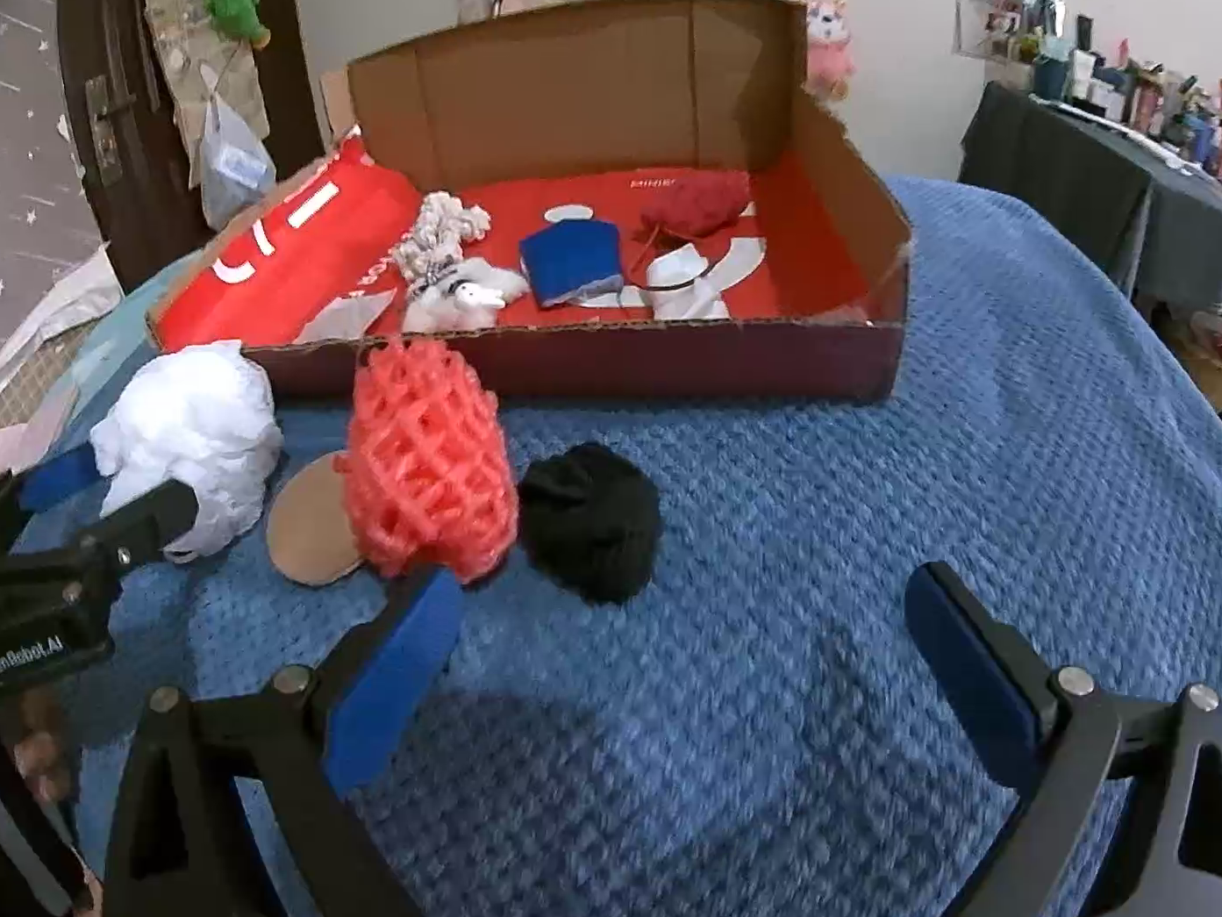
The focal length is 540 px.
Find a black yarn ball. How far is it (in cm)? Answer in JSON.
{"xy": [589, 510], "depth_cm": 13.6}
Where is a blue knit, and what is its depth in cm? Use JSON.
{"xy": [740, 752], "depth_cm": 11.0}
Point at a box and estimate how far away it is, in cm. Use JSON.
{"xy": [628, 82], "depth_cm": 33.3}
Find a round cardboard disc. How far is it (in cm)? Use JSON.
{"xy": [311, 546], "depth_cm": 14.6}
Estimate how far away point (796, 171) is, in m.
0.316
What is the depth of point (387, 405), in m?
0.131
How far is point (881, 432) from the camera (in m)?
0.184
